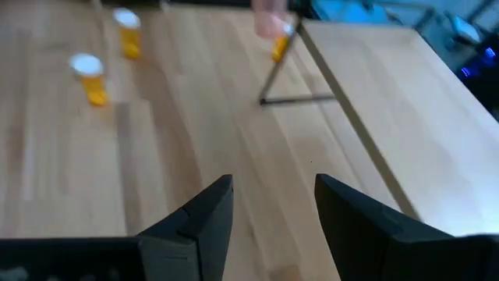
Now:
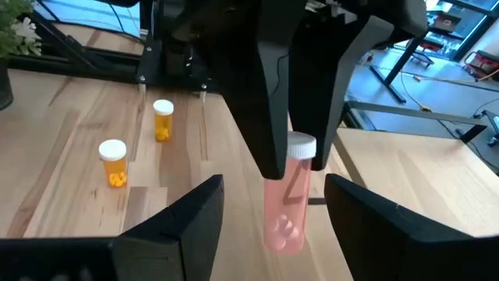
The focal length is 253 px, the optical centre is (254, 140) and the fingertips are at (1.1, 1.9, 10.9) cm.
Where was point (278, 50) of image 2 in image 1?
out of view
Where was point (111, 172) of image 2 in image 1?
[90, 91]
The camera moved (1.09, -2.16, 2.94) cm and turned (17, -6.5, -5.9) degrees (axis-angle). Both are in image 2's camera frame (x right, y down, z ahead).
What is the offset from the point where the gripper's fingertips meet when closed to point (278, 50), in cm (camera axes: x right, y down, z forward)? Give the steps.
Same point in image 1: out of view, so can't triangulate
Depth ~ 9.0 cm
Right of the camera = (x - centre x) * depth / focal length = (278 - 254) * 9.0 / 253 = 0.9 cm
Down from the camera = (y - centre y) * depth / focal length = (50 - 140) * 9.0 / 253 = -3.2 cm
Offset = (right, down, depth) - fingertips = (0.9, -3.2, 9.0) - (1.1, 1.9, 10.9) = (-0.2, -5.1, -1.9) cm
Would closing now pinch that exact spot? no
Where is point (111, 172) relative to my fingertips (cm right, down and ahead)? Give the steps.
Same point in image 1: (90, 91)
Lens distortion: small
With the camera's turn undone = (90, 91) rotated by (-17, 6.5, 5.9) degrees = (133, 154)
Disparity in x = 133 - 111 = 22 px
Pixels from centre = 133 - 254 = -121 px
Depth = (focal length * move right - pixels from centre * move ahead) / disparity = (253 * 1.09 - (-121) * 2.94) / 22 = (275.77 - (-355.74)) / 22 = 631.51 / 22 = 28.7 cm
Right of the camera ~ -16.4 cm
Down from the camera ~ 3.7 cm
Offset = (right, down, depth) - fingertips = (-16.4, 3.7, 28.7) - (1.1, 1.9, 10.9) = (-17.5, 1.8, 17.8) cm
Would closing now pinch that exact spot? no
